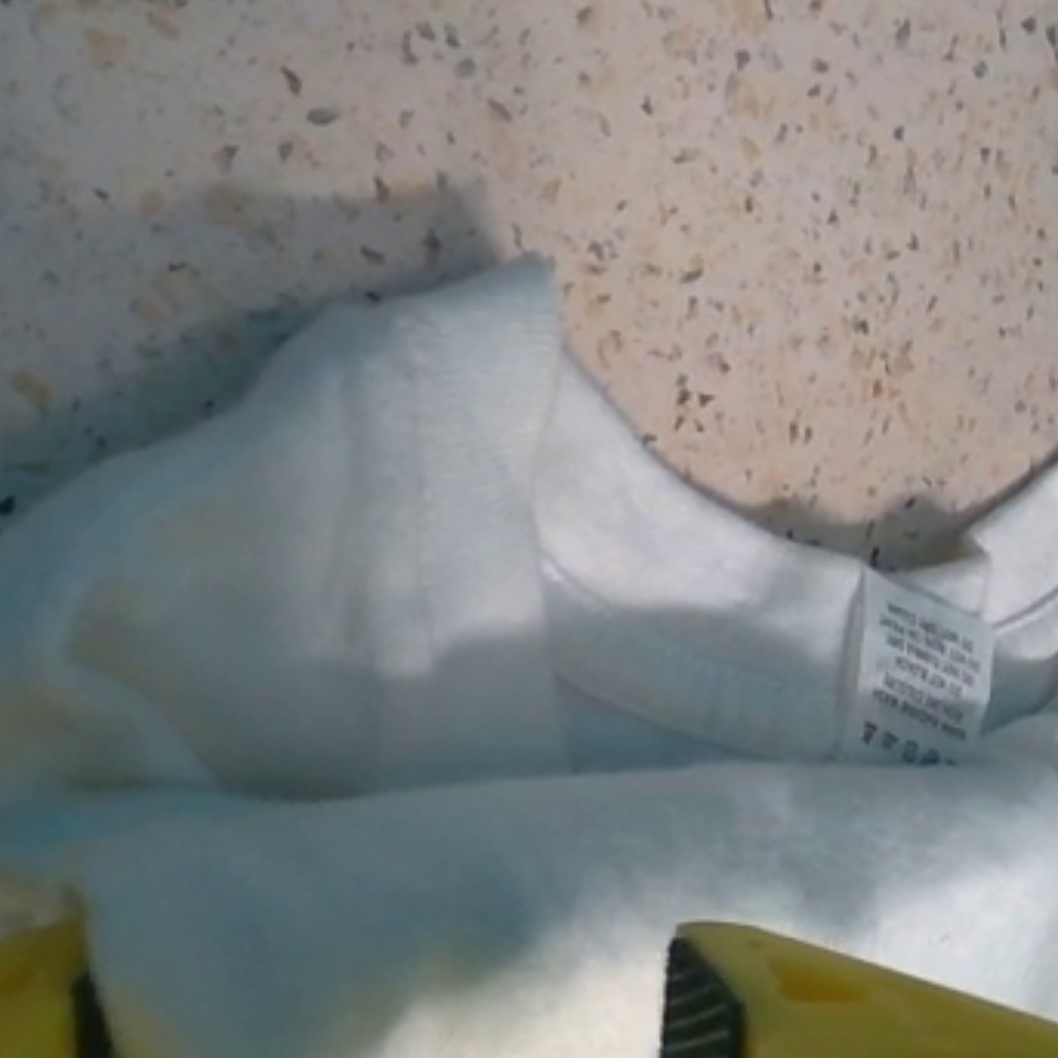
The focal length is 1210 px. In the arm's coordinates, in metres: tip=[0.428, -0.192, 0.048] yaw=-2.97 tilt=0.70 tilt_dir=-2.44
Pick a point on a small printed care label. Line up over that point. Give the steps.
Small printed care label: at (917, 661)
Spot straight below the gripper: (363, 955)
Gap right in the image ≈ 0.102 m
Gap up in the image ≈ 0.007 m
Image right, in the arm's axes = (cos(yaw), sin(yaw)) = (cos(-2.97), sin(-2.97)) = (-0.985, -0.171)
Image up, in the arm's axes = (-sin(yaw), cos(yaw)) = (0.171, -0.985)
Move = gap right × image right + gap up × image up = 0.102 × (-0.985, -0.171) + 0.007 × (0.171, -0.985) = (-0.099, -0.024) m
Target = tip + move = (0.428, -0.192) + (-0.099, -0.024) = (0.329, -0.216) m
Length of the move = √((-0.099)² + (-0.024)²) = 0.102 m
Lined up before moving (within 0.02 m)? 0.102 ≥ 0.02, so no
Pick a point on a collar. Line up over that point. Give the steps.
Collar: at (698, 609)
Spot straight below the gripper: (363, 955)
Gap right in the image ≈ 0.062 m
Gap up in the image ≈ 0.019 m
Image right, in the arm's axes = (cos(yaw), sin(yaw)) = (cos(-2.97), sin(-2.97)) = (-0.985, -0.171)
Image up, in the arm's axes = (-sin(yaw), cos(yaw)) = (0.171, -0.985)
Move = gap right × image right + gap up × image up = 0.062 × (-0.985, -0.171) + 0.019 × (0.171, -0.985) = (-0.058, -0.029) m
Target = tip + move = (0.428, -0.192) + (-0.058, -0.029) = (0.370, -0.221) m
Length of the move = √((-0.058)² + (-0.029)²) = 0.065 m
Lined up before moving (within 0.02 m)? 0.065 ≥ 0.02, so no
